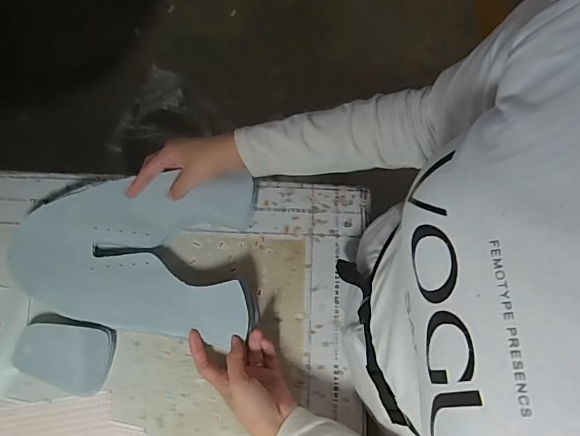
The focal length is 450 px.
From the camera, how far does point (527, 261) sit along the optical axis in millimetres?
211

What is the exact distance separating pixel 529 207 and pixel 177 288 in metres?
0.38

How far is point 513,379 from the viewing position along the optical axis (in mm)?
211

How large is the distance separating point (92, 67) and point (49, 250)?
137.7cm

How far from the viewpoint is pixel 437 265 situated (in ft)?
0.84

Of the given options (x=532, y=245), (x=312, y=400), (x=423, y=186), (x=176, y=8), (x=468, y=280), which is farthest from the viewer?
(x=176, y=8)

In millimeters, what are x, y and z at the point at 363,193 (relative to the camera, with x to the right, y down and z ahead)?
(92, -31, 564)

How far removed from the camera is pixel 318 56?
153.9 cm

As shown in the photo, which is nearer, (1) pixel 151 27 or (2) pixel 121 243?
(2) pixel 121 243

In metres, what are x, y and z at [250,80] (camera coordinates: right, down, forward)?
(-0.138, -0.473, 1.528)

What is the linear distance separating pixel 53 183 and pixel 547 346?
0.56m

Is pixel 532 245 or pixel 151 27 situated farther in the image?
pixel 151 27

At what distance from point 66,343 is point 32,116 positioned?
152.8cm

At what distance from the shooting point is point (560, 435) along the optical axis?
19.1cm

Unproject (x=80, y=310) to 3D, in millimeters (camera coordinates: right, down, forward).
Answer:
(-238, 105, 496)

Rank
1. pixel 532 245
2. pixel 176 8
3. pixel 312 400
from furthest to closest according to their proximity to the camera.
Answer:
pixel 176 8 > pixel 312 400 > pixel 532 245

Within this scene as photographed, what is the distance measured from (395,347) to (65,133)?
6.022 feet

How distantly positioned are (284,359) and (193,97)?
0.76 m

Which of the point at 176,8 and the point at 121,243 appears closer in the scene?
the point at 121,243

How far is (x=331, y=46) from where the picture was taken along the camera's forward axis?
1.54 metres

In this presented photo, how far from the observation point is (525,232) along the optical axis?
0.21 metres

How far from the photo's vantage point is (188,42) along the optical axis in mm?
1713

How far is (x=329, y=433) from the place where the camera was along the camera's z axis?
1.382ft
